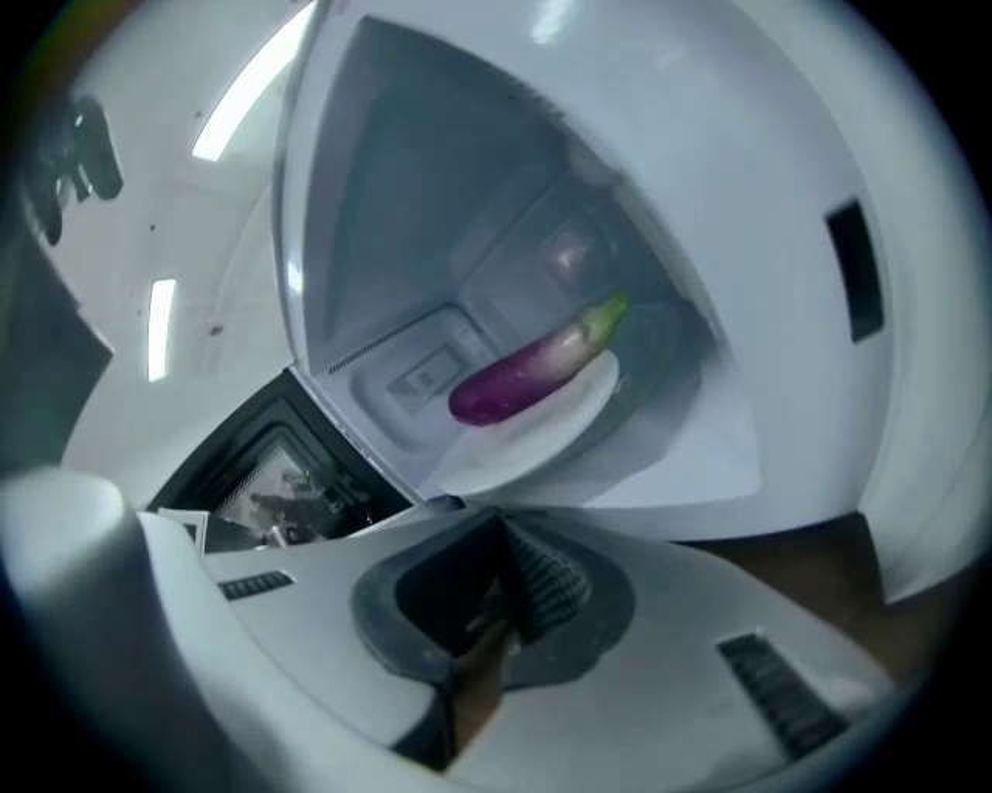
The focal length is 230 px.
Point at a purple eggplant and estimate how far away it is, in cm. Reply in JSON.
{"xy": [533, 367], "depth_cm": 16.5}
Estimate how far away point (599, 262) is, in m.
0.243
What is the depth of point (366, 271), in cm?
14.4
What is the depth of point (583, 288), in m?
0.278
